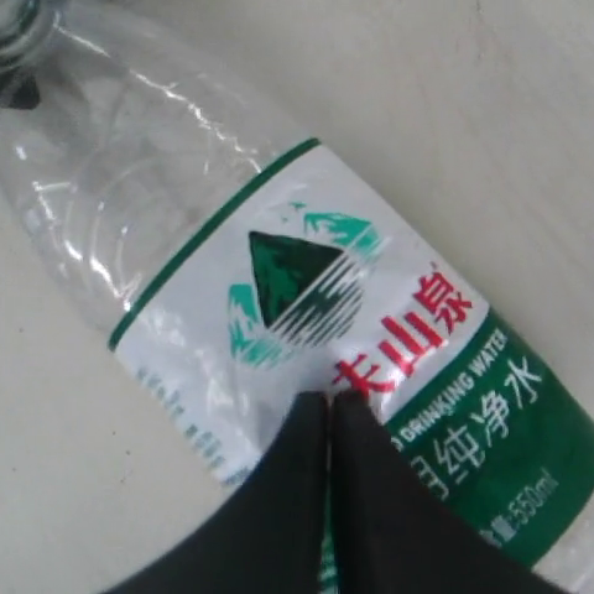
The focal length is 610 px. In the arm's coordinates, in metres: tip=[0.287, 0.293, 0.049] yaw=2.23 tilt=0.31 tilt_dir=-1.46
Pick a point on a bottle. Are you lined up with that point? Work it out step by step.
Bottle: pixel (318, 274)
Spot straight below the gripper: (380, 357)
Offset right in the picture ≈ -0.007 m
Offset up in the picture ≈ 0.030 m
Picture right, in the arm's axes = (cos(yaw), sin(yaw)) = (cos(2.23), sin(2.23)) = (-0.612, 0.790)
Picture up, in the arm's axes = (-sin(yaw), cos(yaw)) = (-0.790, -0.612)
Move = offset right × picture right + offset up × picture up = -0.007 × (-0.612, 0.790) + 0.030 × (-0.790, -0.612) = (-0.019, -0.024) m
Target = tip + move = (0.287, 0.293) + (-0.019, -0.024) = (0.268, 0.269) m
Distance to move = √((-0.019)² + (-0.024)²) = 0.031 m
Lined up (within 0.02 m)? 0.031 ≥ 0.02, so no
